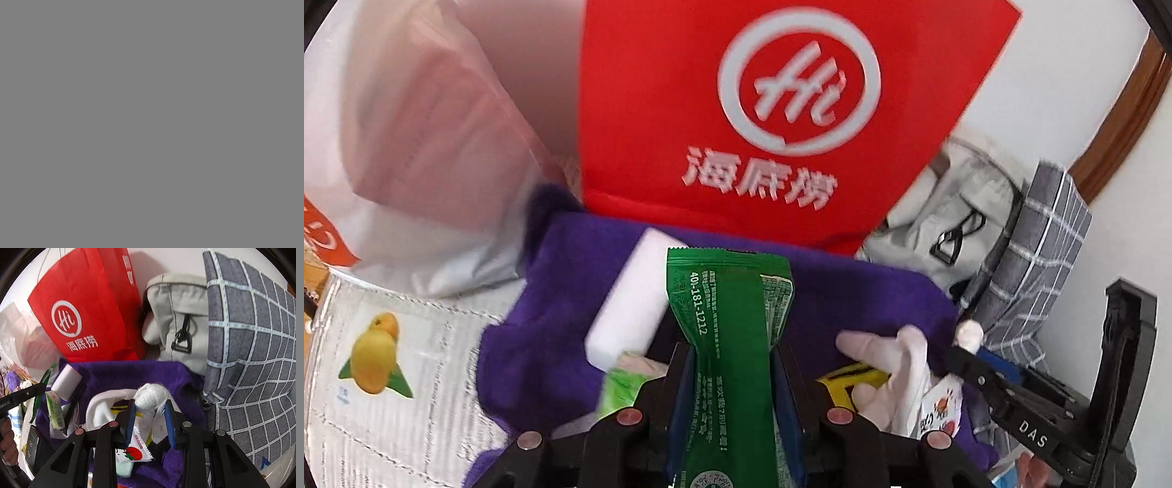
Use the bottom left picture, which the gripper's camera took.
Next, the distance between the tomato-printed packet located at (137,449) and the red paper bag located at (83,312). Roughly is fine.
roughly 8 inches
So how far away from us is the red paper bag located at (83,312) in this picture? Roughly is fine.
Its depth is about 6 inches.
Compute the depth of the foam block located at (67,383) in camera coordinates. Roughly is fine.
Maybe 8 inches.
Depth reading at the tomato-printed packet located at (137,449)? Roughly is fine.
The tomato-printed packet located at (137,449) sits about 4 inches away.
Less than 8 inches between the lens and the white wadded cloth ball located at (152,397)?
Yes.
